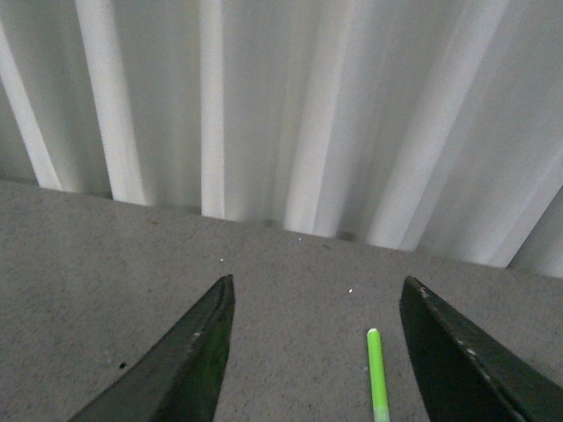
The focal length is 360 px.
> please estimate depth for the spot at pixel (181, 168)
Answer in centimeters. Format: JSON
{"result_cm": 59.4}
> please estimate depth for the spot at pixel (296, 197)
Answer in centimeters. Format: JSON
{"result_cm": 56.5}
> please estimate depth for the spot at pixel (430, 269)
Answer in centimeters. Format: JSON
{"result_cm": 56.8}
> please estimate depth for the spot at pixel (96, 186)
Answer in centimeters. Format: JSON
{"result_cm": 65.0}
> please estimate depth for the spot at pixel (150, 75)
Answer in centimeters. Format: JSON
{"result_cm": 49.9}
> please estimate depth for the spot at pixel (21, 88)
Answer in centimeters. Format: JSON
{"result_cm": 49.8}
